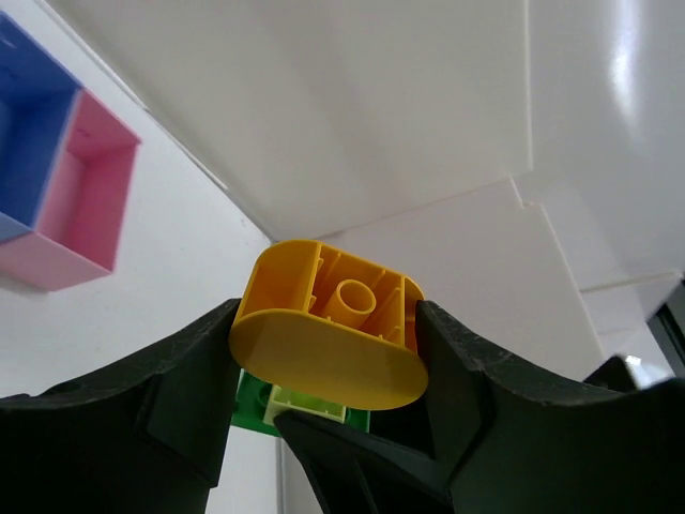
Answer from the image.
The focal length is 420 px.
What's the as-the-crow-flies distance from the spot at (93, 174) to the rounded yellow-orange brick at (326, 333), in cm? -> roughly 44.1 centimetres
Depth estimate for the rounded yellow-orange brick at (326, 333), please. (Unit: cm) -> roughly 11.4 centimetres
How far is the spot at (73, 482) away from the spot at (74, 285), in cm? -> roughly 41.5 centimetres
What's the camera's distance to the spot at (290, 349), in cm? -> roughly 12.0 centimetres
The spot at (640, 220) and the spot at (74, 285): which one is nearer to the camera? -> the spot at (74, 285)
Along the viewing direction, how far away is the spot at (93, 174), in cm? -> roughly 44.6 centimetres
